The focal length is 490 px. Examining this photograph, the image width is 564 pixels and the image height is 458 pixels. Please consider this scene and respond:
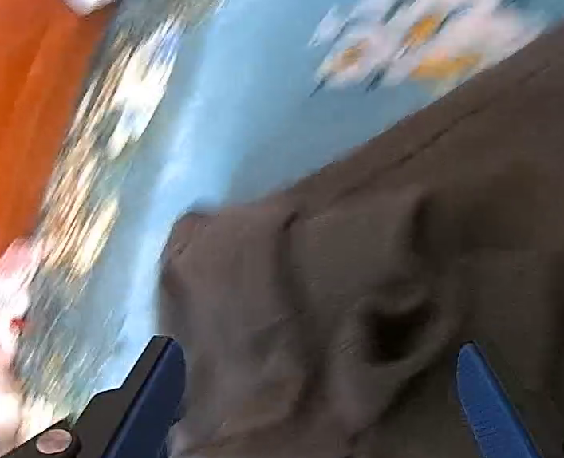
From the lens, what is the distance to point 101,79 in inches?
31.09

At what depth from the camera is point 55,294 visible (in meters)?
0.65

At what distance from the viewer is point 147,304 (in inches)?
16.52

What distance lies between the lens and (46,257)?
2.389 ft

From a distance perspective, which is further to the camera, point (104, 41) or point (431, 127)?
point (104, 41)

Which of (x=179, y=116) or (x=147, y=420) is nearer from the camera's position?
(x=147, y=420)

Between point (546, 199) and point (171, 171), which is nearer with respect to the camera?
point (546, 199)

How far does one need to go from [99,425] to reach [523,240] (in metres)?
0.15

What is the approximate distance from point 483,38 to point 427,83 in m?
0.04

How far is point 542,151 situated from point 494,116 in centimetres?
2.8

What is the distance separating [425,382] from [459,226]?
62 millimetres

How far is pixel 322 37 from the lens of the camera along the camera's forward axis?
0.33m

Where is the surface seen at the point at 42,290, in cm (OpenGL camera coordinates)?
(-37.6, -10.0, -70.0)

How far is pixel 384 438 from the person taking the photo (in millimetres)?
164

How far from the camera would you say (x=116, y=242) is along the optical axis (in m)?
0.52

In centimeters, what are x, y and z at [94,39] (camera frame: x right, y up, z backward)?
(-40.2, 39.3, -92.4)

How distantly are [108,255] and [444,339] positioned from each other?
1.483ft

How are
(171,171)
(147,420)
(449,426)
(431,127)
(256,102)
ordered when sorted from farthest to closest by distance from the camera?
(171,171) > (256,102) > (431,127) > (449,426) > (147,420)

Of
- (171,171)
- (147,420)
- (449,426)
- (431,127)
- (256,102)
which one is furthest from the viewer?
(171,171)

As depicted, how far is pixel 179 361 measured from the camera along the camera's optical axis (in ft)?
0.36

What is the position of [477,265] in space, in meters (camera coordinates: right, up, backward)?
(0.070, -0.014, -0.167)

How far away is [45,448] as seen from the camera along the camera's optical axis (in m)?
0.07
